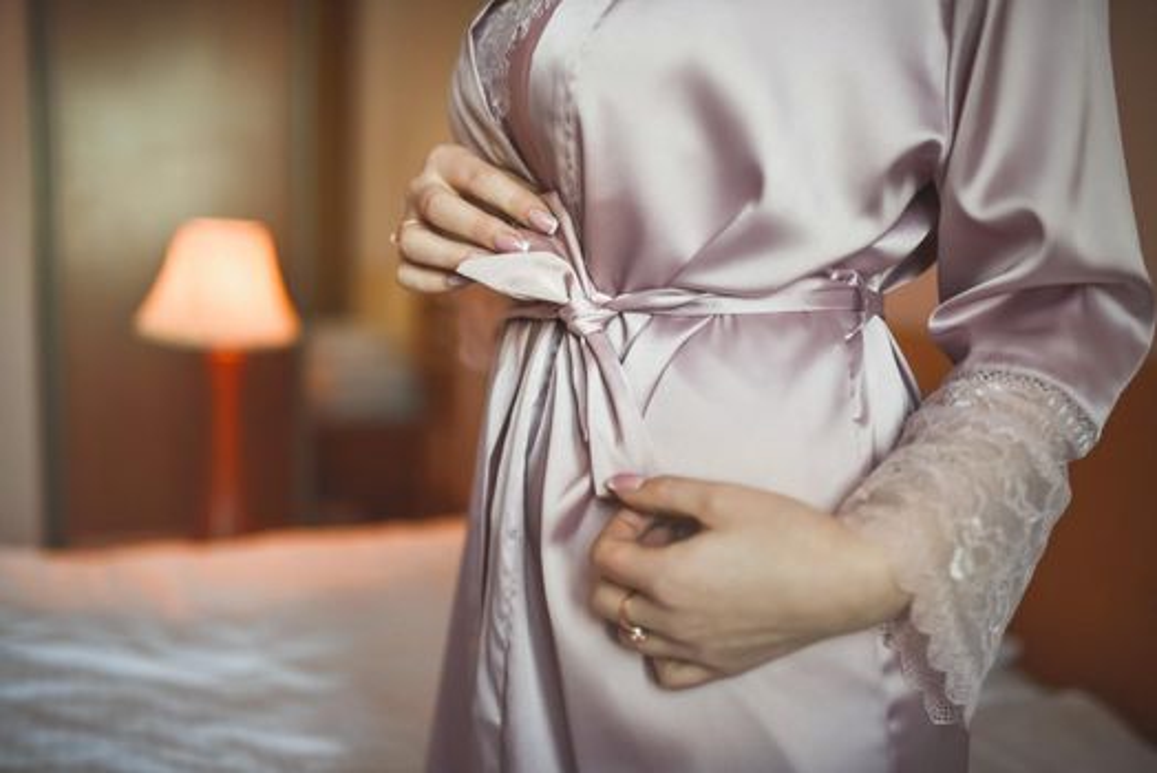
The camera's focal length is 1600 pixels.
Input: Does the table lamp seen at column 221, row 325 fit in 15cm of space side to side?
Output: No.
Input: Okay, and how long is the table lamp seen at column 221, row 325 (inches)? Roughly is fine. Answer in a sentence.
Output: The object referred to as the table lamp seen at column 221, row 325 is roughly 19in long.
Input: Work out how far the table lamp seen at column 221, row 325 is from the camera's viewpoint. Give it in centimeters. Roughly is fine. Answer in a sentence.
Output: From the viewpoint of this photo, the table lamp seen at column 221, row 325 is 244cm away.
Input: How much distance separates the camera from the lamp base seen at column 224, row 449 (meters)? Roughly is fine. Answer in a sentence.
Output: The depth of the lamp base seen at column 224, row 449 is 2.65m.
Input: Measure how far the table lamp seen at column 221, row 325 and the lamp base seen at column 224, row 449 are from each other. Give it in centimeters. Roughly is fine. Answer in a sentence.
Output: Between the table lamp seen at column 221, row 325 and the lamp base seen at column 224, row 449, the distance is 29cm.
